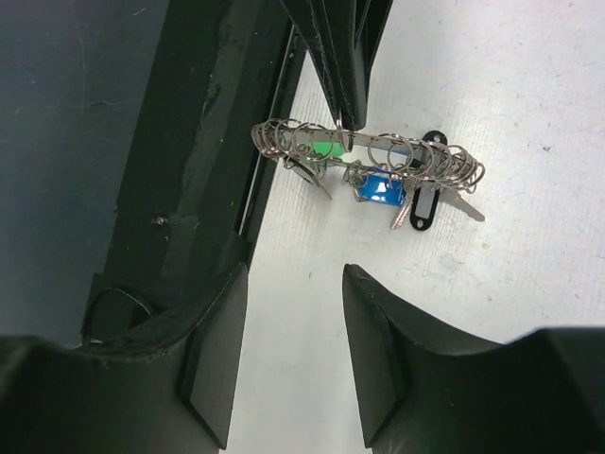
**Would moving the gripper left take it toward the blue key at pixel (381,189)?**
no

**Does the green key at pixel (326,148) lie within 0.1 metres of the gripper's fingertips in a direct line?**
yes

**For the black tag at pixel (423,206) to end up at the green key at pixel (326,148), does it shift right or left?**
left

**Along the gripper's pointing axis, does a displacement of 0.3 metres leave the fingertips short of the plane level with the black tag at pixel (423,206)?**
no

